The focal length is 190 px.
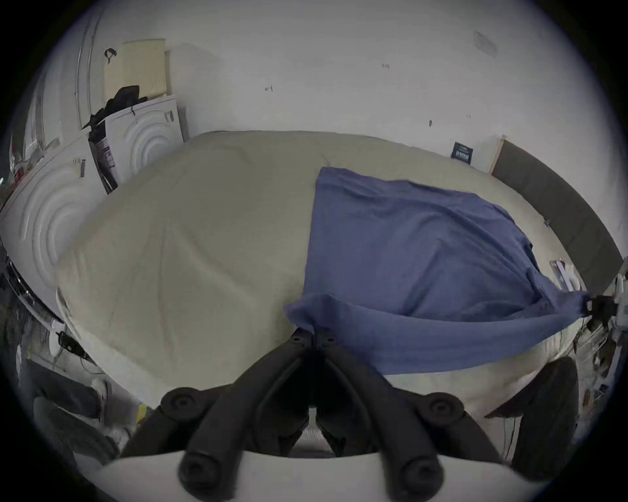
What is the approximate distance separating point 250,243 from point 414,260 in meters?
0.24

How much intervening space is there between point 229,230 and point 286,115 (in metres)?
0.98

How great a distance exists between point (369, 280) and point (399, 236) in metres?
0.10

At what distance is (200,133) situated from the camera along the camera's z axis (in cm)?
94.4

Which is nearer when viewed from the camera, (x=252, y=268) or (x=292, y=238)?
(x=252, y=268)

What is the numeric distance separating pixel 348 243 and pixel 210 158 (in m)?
0.57

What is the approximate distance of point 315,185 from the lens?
372 millimetres

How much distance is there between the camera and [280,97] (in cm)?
80.6

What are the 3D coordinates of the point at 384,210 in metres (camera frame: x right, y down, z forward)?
(0.126, -0.074, 0.313)

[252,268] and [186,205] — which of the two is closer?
[252,268]

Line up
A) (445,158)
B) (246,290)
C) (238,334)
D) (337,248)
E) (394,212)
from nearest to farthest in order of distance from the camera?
(238,334) → (246,290) → (337,248) → (394,212) → (445,158)

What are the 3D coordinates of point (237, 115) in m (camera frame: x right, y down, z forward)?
(-0.473, -0.842, 0.880)

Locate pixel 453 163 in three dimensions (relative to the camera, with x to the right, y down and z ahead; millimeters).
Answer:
(769, -488, 762)

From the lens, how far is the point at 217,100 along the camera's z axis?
0.79 metres

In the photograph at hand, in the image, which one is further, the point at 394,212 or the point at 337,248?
the point at 394,212

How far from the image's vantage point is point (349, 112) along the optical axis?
2.778 ft

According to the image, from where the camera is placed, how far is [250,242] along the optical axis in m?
0.26

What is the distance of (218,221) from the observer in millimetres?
289

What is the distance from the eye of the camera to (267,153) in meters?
0.53

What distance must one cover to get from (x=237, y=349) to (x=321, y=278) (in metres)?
0.12

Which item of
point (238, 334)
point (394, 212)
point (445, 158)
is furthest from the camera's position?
point (445, 158)

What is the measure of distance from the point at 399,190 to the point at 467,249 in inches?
7.54

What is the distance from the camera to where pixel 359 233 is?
0.28 m
